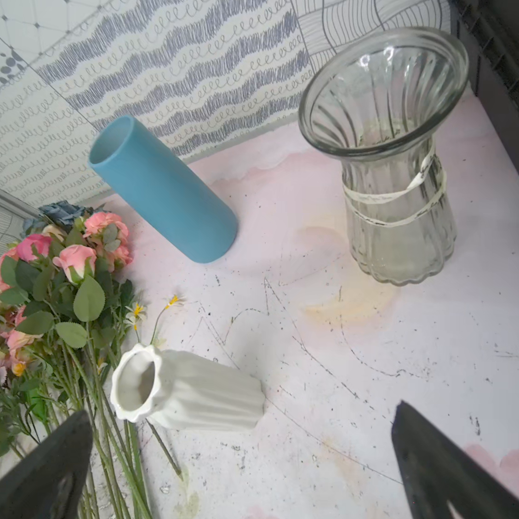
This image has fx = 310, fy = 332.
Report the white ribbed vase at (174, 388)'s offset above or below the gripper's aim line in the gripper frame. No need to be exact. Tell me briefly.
The gripper should go 11 cm down.
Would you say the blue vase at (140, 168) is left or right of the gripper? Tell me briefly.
Left, no doubt.
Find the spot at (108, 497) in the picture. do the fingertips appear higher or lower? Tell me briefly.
In the picture, the fingertips appear higher than the spot at (108, 497).
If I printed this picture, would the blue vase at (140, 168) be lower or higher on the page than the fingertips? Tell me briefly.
In the picture, the blue vase at (140, 168) appears higher than the fingertips.
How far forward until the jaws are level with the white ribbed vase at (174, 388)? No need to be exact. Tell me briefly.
Approximately 10 cm.
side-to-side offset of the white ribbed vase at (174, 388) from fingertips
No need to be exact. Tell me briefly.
From here, 5 cm left.
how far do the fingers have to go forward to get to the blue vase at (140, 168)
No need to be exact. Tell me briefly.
Approx. 28 cm.
